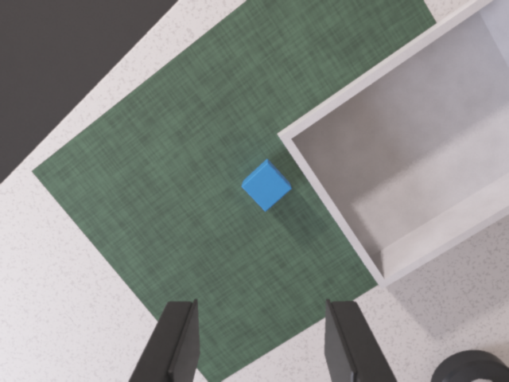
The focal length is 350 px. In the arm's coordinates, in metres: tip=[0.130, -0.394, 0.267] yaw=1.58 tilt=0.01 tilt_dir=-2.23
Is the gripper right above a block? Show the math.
Block: pixel (266, 184)
Spot straight below the gripper: (263, 188)
Error right in the picture ≈ 0.003 m
Error up in the picture ≈ 0.003 m
Picture right, in the arm's axes = (cos(yaw), sin(yaw)) = (cos(1.58), sin(1.58)) = (-0.009, 1.000)
Picture up, in the arm's axes = (-sin(yaw), cos(yaw)) = (-1.000, -0.009)
Move = error right * picture right + error up * picture up = 0.003 * (-0.009, 1.000) + 0.003 * (-1.000, -0.009) = (-0.003, 0.003) m
Goal = tip + move = (0.130, -0.394) + (-0.003, 0.003) = (0.127, -0.391) m
Distance to move = sqrt((-0.003)^2 + 0.003^2) = 0.004 m
Lined up (within 0.02 m)? 0.004 < 0.02, so yes
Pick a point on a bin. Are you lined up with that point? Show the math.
Bin: pixel (416, 143)
Spot straight below the gripper: (263, 188)
Error right in the picture ≈ 0.151 m
Error up in the picture ≈ 0.039 m
Picture right, in the arm's axes = (cos(yaw), sin(yaw)) = (cos(1.58), sin(1.58)) = (-0.009, 1.000)
Picture up, in the arm's axes = (-sin(yaw), cos(yaw)) = (-1.000, -0.009)
Move = error right * picture right + error up * picture up = 0.151 * (-0.009, 1.000) + 0.039 * (-1.000, -0.009) = (-0.040, 0.151) m
Goal = tip + move = (0.130, -0.394) + (-0.040, 0.151) = (0.090, -0.243) m
Distance to move = sqrt((-0.040)^2 + 0.151^2) = 0.156 m
Lined up (within 0.02 m)? 0.156 >= 0.02, so no
